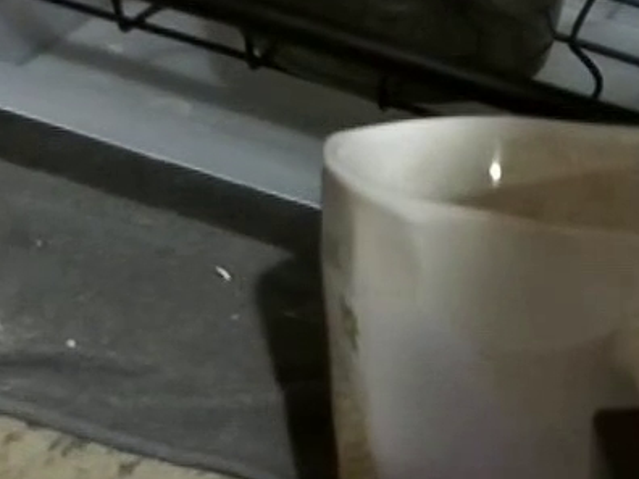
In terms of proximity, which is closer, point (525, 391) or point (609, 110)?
point (525, 391)

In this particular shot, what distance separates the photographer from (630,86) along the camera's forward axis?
0.363 metres

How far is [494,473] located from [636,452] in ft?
0.111

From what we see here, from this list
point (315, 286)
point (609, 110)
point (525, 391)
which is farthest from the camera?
point (315, 286)

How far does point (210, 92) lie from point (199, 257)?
0.046 metres

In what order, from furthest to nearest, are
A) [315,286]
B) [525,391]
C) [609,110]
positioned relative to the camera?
[315,286] > [609,110] > [525,391]

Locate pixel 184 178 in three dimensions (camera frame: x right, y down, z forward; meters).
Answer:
(-0.040, -0.018, 0.373)

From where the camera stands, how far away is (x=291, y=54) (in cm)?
33.1

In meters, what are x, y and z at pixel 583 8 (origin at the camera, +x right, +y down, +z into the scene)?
(0.091, -0.079, 0.406)

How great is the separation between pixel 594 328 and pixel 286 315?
0.168 m

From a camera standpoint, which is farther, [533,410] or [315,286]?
[315,286]

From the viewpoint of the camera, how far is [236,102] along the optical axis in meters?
0.325

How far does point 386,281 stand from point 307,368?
13.5cm

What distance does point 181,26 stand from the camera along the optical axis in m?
0.350

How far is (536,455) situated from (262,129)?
0.165 metres

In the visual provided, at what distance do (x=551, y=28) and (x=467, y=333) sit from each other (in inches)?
7.66

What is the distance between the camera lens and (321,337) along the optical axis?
31.9 cm

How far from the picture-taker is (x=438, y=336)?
0.564 ft

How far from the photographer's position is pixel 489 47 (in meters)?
0.322

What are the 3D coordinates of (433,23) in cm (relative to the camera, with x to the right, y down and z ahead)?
(3.0, -5.6, 31.1)

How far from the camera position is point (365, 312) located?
18.1 centimetres

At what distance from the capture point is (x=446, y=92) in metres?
0.304

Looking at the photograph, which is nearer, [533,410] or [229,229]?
[533,410]
